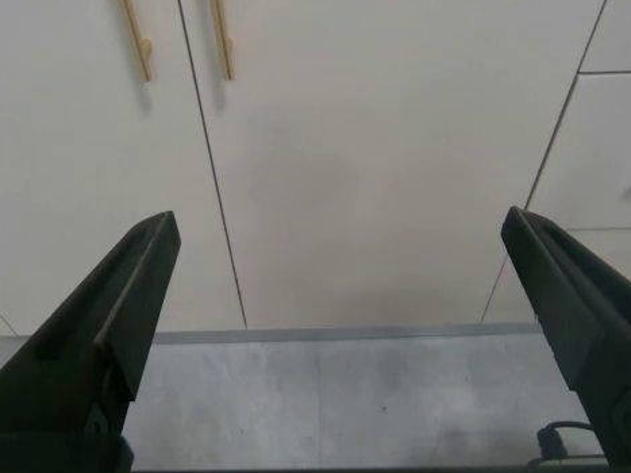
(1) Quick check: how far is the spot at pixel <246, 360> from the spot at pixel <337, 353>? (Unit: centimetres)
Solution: 16.9 cm.
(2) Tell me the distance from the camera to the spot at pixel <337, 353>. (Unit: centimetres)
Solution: 82.6 cm.
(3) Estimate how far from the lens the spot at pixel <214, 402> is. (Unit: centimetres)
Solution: 75.2 cm.
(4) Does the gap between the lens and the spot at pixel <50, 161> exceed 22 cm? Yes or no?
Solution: Yes.
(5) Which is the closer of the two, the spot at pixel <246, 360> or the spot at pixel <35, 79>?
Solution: The spot at pixel <35, 79>.
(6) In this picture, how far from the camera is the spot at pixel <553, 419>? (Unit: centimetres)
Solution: 73.3 cm.
